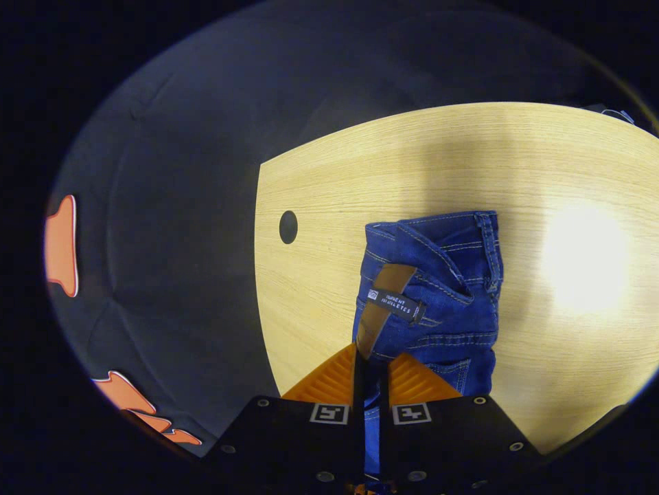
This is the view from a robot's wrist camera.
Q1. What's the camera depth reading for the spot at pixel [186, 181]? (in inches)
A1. 12.1 inches

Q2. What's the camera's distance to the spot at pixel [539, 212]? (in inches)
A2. 3.8 inches

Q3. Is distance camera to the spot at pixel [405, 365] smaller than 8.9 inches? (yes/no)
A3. yes

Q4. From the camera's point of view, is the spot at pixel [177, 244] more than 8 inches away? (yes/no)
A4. yes

